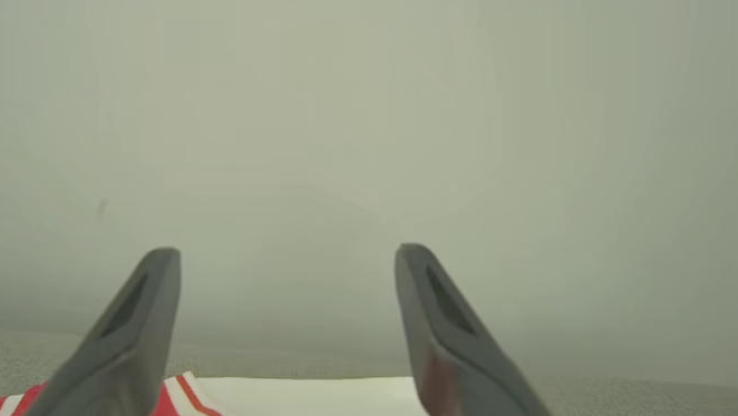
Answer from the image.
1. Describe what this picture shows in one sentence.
Two grey gripper fingers are open in front of a plain pale wall, with red and white striped material and a white area along the bottom edge.
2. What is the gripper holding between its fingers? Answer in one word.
Nothing
3. distance camera the pale wall at (307, 27)
34.5 cm
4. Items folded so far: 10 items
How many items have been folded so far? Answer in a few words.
10 items
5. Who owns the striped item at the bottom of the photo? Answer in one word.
Unknown
